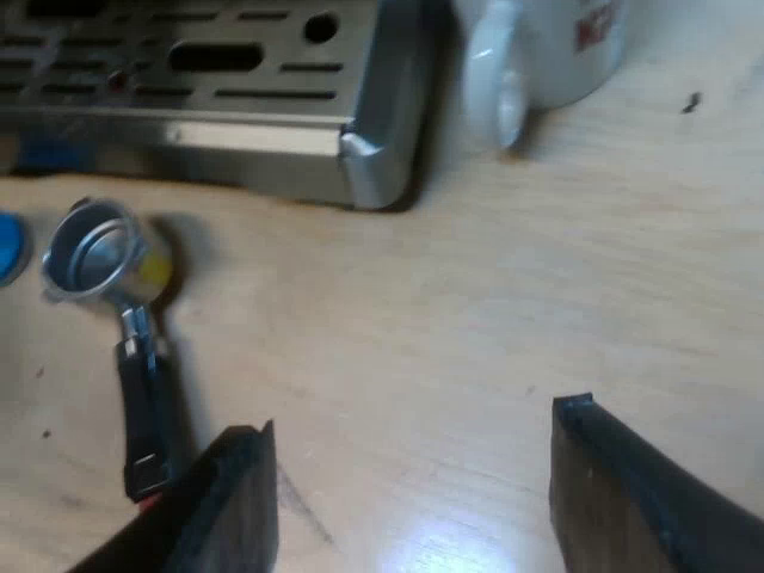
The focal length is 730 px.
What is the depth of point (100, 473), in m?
0.377
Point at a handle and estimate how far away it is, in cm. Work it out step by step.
Pixel: (149, 472)
Edge pixels: (140, 341), (150, 496)
Size in the image = √((150 - 140)² + (496 - 341)²) = 155 px
True size ≈ 8.0 cm
Depth = focal length · true size / size in the image = 730 · 8.0 / 155 = 37.7 cm
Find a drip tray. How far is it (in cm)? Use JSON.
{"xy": [295, 98], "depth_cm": 35.5}
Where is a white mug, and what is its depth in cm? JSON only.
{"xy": [540, 54], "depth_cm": 33.8}
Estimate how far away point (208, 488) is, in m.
0.095
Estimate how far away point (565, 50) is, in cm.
34.0
